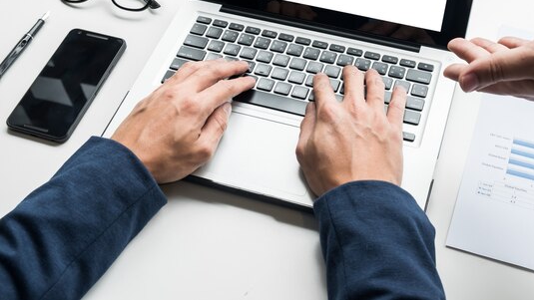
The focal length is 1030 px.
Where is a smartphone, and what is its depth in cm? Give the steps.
Location: (66, 86)
Edges: (27, 134), (108, 36)
Span in pixels = √((108 - 27)² + (134 - 36)²) = 127 px
True span ≈ 14.0 cm
Distance = focal length · true span / span in pixels = 1030 · 14.0 / 127 = 113.5 cm
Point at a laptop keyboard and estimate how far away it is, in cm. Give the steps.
Location: (299, 66)
Edges: (182, 46), (427, 90)
Span in pixels = √((427 - 182)² + (90 - 46)²) = 249 px
True span ≈ 27.3 cm
Distance = focal length · true span / span in pixels = 1030 · 27.3 / 249 = 112.9 cm
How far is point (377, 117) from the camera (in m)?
1.06
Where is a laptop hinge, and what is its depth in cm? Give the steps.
Location: (319, 29)
Edges: (220, 9), (419, 49)
Span in pixels = √((419 - 220)² + (49 - 9)²) = 203 px
True span ≈ 22.9 cm
Distance = focal length · true span / span in pixels = 1030 · 22.9 / 203 = 116.2 cm
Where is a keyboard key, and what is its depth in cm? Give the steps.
Location: (273, 101)
Edges: (235, 97), (305, 106)
Span in pixels = √((305 - 235)² + (106 - 97)²) = 71 px
True span ≈ 7.6 cm
Distance = focal length · true span / span in pixels = 1030 · 7.6 / 71 = 110.3 cm
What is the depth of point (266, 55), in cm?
113.6
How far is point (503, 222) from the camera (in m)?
1.04
